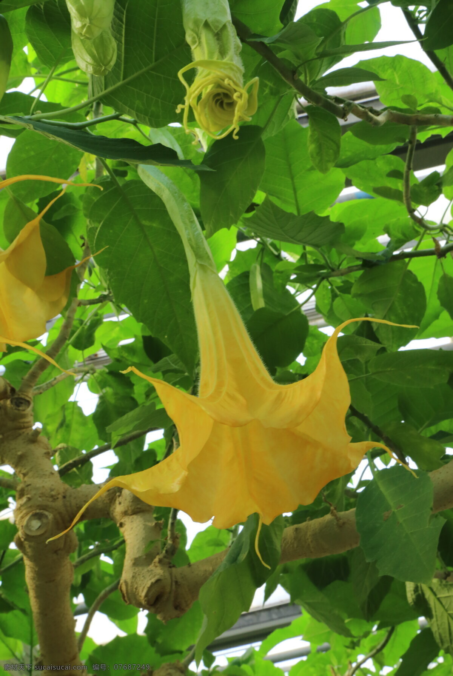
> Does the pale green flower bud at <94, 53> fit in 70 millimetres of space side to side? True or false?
True
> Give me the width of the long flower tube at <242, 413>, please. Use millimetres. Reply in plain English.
The span of the long flower tube at <242, 413> from edge to edge is 233 millimetres.
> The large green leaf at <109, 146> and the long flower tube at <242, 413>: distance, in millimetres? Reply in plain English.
The actual distance between the large green leaf at <109, 146> and the long flower tube at <242, 413> is close to 227 millimetres.
